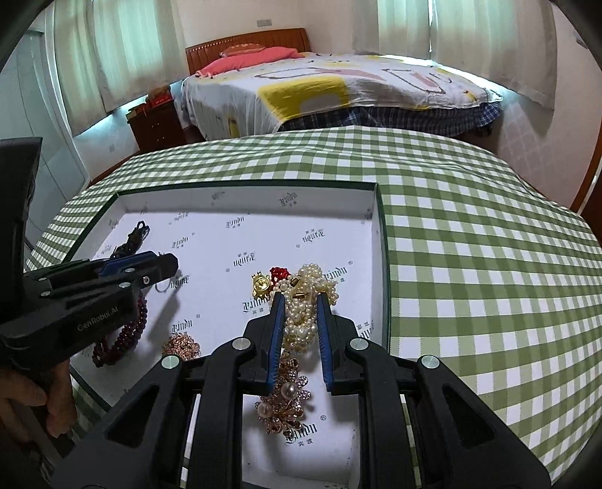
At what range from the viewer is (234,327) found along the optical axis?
0.14 metres

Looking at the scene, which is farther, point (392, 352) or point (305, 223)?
point (305, 223)

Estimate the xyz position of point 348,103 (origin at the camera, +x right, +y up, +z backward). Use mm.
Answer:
(116, 340, -484)

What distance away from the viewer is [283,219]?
0.690ft

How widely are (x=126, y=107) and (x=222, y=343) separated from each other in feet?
8.45

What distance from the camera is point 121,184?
340 mm

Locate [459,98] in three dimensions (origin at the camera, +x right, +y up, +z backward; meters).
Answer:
(0.686, 0.624, -0.678)

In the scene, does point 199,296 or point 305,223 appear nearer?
point 199,296

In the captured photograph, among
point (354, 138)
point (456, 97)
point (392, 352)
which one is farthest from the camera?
point (456, 97)

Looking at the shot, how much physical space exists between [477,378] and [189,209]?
0.993 ft

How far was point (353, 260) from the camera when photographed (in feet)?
0.56

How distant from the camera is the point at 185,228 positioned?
219 mm

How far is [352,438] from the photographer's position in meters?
0.09

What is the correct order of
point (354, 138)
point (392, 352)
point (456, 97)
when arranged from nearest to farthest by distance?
point (392, 352) → point (354, 138) → point (456, 97)

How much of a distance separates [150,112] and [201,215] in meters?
2.04

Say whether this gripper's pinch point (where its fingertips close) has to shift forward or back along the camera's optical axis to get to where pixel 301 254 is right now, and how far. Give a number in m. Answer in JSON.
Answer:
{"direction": "forward", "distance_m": 0.051}

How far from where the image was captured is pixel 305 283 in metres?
0.12

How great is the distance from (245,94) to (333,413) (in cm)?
57.2

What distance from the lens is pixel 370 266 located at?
16.6cm

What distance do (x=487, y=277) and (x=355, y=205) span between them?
13.4 centimetres

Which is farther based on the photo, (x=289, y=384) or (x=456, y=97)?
(x=456, y=97)

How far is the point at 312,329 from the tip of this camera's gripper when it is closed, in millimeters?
21

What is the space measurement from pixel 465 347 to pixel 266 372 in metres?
0.13

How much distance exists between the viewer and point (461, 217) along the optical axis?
0.19 meters

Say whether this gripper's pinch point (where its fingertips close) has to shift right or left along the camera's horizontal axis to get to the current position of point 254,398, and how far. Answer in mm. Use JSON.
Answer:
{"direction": "left", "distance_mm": 28}

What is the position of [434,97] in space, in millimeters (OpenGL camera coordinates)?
(476, 522, -609)

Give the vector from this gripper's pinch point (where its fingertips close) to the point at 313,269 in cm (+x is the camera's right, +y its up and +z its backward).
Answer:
(0.6, 2.1, -0.5)
